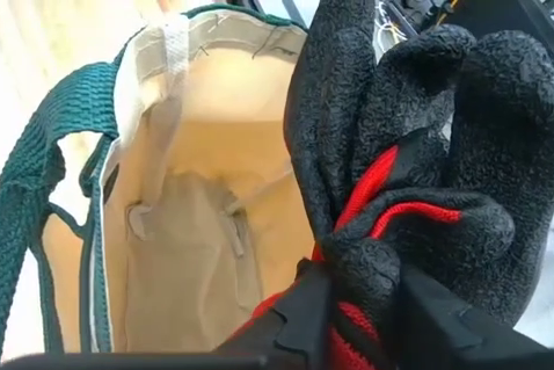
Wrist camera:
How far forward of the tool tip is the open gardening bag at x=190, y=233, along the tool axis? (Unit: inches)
4.8 in.
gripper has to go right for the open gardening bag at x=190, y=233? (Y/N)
N.
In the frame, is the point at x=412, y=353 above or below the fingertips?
Below.
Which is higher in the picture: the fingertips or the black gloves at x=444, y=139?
The black gloves at x=444, y=139.
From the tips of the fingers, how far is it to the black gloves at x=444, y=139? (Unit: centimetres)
4.5 cm.
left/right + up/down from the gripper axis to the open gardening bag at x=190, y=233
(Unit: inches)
Left 3.8 in, down 1.6 in.
